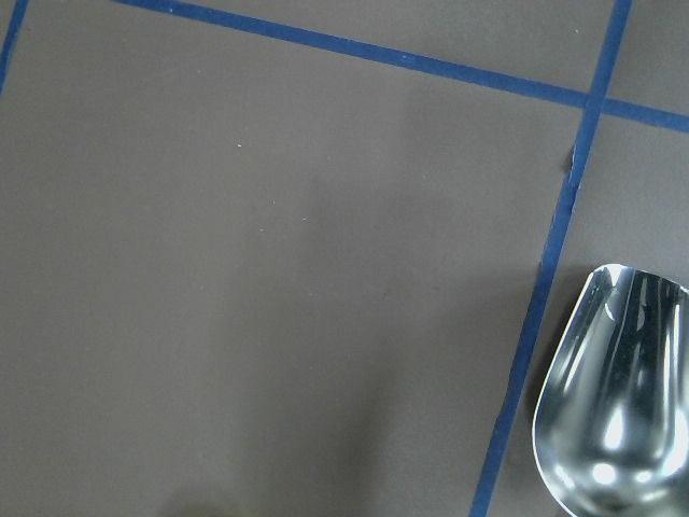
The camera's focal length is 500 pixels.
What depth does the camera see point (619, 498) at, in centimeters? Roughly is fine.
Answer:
28
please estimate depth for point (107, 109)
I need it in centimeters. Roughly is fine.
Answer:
34
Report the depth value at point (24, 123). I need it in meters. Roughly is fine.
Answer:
0.35
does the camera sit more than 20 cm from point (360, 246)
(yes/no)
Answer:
yes
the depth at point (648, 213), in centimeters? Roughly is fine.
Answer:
31
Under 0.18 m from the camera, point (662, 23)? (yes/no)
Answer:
no
